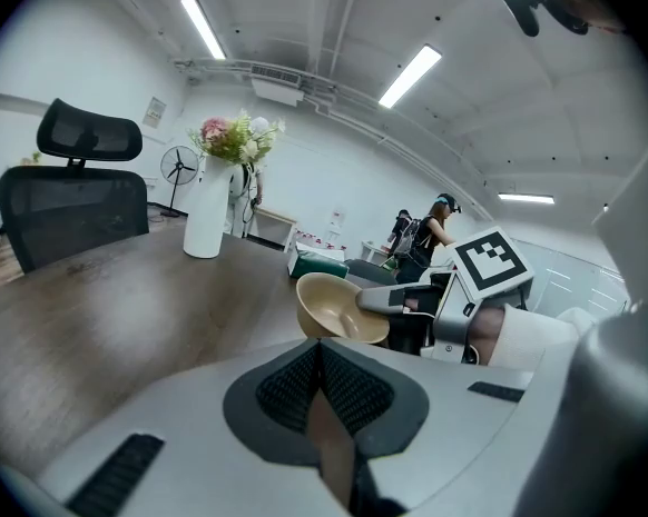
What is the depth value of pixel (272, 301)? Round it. Its depth is about 0.31 m.
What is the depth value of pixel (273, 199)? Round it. Its depth is about 3.01 m.
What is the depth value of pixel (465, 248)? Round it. Its depth is about 0.14 m.
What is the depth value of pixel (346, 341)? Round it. Its depth is about 0.10 m.
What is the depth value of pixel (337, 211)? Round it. Its depth is about 3.22 m.
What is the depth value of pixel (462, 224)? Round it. Its depth is about 3.72 m.
